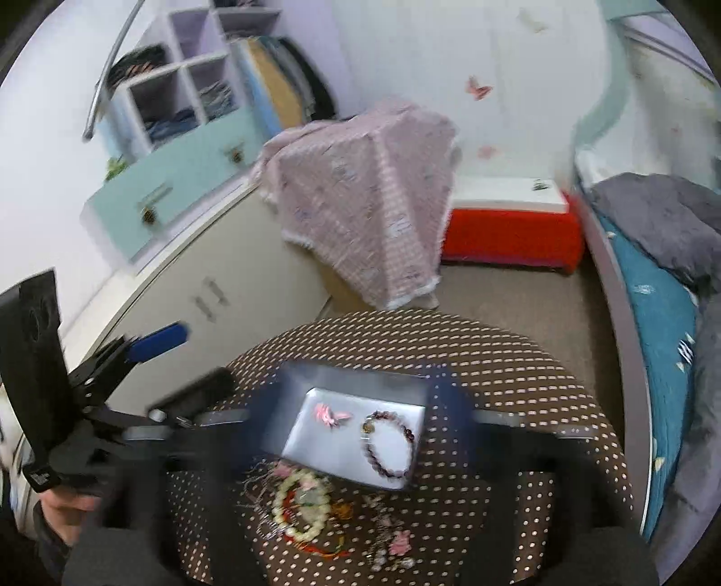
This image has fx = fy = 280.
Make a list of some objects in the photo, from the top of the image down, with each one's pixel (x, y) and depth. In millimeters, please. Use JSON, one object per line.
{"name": "folded clothes", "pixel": [217, 100], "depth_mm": 797}
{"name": "folded clothes", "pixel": [160, 131], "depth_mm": 605}
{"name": "pink patterned cloth", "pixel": [369, 193], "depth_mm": 832}
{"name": "red storage bench", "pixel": [513, 221], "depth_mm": 1071}
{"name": "white cabinet", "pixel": [238, 286], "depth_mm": 884}
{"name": "pink hair clip", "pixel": [323, 414], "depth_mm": 270}
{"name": "dark red bead bracelet", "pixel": [368, 427], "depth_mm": 248}

